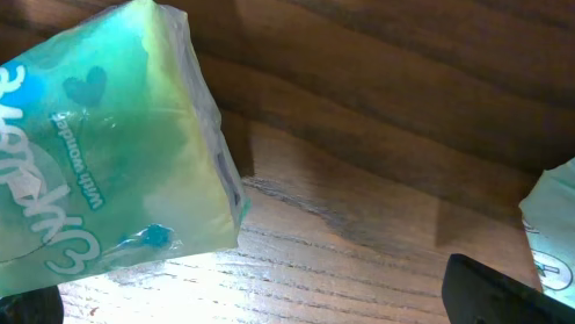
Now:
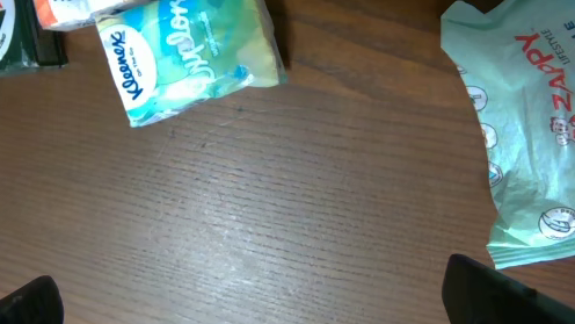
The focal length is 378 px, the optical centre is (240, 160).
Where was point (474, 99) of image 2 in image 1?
[544, 270]
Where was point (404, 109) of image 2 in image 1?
[428, 273]
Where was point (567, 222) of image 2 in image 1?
out of view
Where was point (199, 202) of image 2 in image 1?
out of view
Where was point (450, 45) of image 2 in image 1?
[549, 215]
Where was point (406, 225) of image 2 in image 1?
out of view
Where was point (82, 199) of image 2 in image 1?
out of view
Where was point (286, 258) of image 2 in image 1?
out of view
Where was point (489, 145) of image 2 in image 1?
out of view
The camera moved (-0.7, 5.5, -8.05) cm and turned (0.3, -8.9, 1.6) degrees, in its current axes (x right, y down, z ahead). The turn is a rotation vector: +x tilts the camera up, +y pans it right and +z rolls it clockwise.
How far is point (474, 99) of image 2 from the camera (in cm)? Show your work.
Match in image 1: (544, 270)
Lens distortion: small
Corrected for the turn = (544, 270) rotated by (-0.3, 8.9, -1.6) degrees = (660, 279)
Parallax in x = 660 − 474 = 186 px
Pixels from centre = 660 − 240 = 420 px
Depth = (focal length × move right − pixels from centre × move ahead) / parallax = (378 × (-0.7) − 420 × (-8.05)) / 186 = (-264.6 − (-3381)) / 186 = 3116.4 / 186 = 16.8 cm
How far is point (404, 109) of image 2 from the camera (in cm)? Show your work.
Match in image 1: (428, 273)
Lens distortion: small
Corrected for the turn = (428, 273) rotated by (-0.3, 8.9, -1.6) degrees = (512, 280)
Parallax in y = 280 − 109 = 171 px
Pixels from centre = 280 − 160 = 120 px
Depth = (focal length × move down − pixels from centre × move ahead) / parallax = (378 × 5.5 − 120 × (-8.05)) / 171 = (2079 − (-966)) / 171 = 3045 / 171 = 17.8 cm
